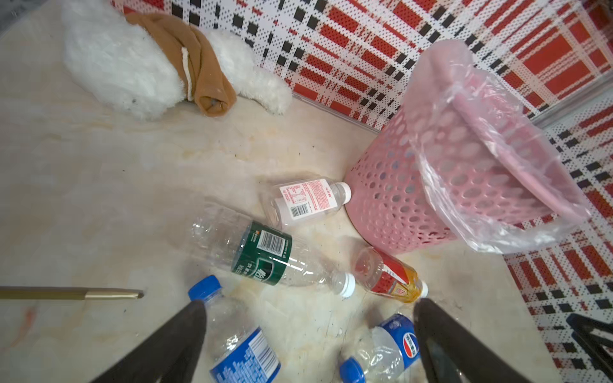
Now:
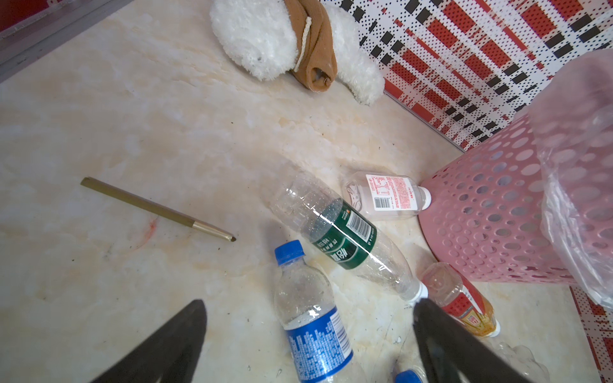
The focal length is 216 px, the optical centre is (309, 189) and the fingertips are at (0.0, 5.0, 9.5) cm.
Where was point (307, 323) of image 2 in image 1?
[225, 358]
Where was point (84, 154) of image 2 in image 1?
out of view
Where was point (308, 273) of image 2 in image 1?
[224, 306]
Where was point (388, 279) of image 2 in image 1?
[313, 281]
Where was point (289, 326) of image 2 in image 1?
[212, 366]
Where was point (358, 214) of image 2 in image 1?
[271, 231]
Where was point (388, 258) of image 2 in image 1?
[311, 261]
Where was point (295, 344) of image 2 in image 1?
[217, 381]
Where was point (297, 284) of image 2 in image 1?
[214, 322]
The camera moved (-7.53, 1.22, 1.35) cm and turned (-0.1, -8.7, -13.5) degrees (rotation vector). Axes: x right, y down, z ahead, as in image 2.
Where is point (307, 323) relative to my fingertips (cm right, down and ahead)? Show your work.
In image 1: (225, 358)
Lens distortion: small
Without the rotation = (225, 358) rotated by (0.1, 8.7, 13.5) degrees = (227, 329)
Disparity in x = 227 - 307 = -80 px
Pixels from centre = 227 - 309 = -82 px
Depth = (focal length × move right - pixels from centre × move ahead) / disparity = (216 × (-7.53) - (-82) × 1.35) / (-80) = (-1626.48 - (-110.7)) / (-80) = -1515.78 / (-80) = 18.9 cm
Right of the camera ≈ -0.1 cm
Down from the camera ≈ 11.0 cm
From the fingertips = (right, down, depth) - fingertips = (-0.1, 11.0, 18.9) - (0.0, 5.0, 9.5) = (-0.1, 6.0, 9.4) cm
Would closing now pinch that exact spot? no
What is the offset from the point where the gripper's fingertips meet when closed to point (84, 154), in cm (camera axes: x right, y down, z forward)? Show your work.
In image 1: out of view, so can't triangulate
Estimated depth ≈ 20.5 cm
Right of the camera ≈ -21.5 cm
Down from the camera ≈ -3.1 cm
From the fingertips = (right, down, depth) - fingertips = (-21.5, -3.1, 20.5) - (0.0, 5.0, 9.5) = (-21.5, -8.1, 11.0) cm
Would closing now pinch that exact spot? no
